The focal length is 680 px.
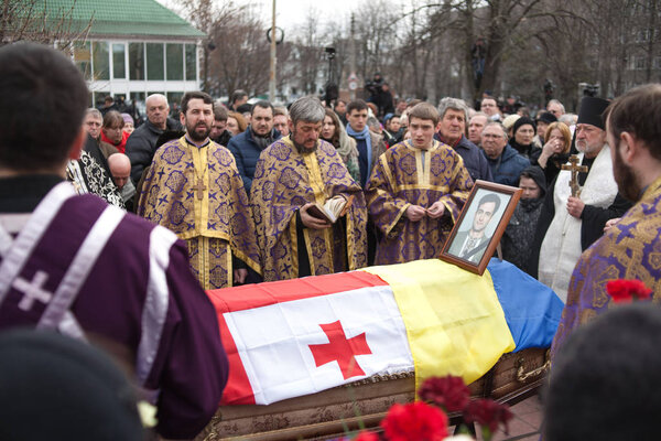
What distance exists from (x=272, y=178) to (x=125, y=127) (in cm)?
448

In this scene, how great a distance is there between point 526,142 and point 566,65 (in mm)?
16380

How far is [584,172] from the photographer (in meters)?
4.59

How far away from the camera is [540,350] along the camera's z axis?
411cm

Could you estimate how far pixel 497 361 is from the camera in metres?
3.77

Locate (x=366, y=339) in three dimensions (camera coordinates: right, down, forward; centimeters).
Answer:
(19, 62, 353)

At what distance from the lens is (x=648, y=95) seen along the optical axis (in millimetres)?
2143

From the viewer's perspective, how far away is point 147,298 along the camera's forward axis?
5.32ft

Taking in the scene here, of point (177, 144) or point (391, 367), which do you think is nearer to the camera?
point (391, 367)

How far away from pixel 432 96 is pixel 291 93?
109 feet

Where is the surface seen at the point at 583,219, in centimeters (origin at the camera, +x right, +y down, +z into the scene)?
(168, 0, 451)

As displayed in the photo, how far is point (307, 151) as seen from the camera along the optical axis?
17.2 feet

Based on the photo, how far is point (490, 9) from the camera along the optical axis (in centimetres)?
2358

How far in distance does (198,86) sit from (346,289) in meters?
34.9

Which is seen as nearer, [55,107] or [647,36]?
[55,107]

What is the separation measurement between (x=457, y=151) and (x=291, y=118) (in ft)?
5.64

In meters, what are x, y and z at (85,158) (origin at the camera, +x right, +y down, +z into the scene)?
(-1.22, -0.31, 3.39)

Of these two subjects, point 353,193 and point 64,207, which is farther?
point 353,193

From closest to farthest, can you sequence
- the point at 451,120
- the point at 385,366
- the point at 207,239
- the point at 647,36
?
the point at 385,366, the point at 207,239, the point at 451,120, the point at 647,36

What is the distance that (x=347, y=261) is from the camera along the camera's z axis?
5270mm

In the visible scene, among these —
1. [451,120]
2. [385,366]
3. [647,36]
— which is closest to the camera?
[385,366]

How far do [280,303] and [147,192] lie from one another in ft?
6.26

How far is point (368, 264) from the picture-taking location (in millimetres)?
6023
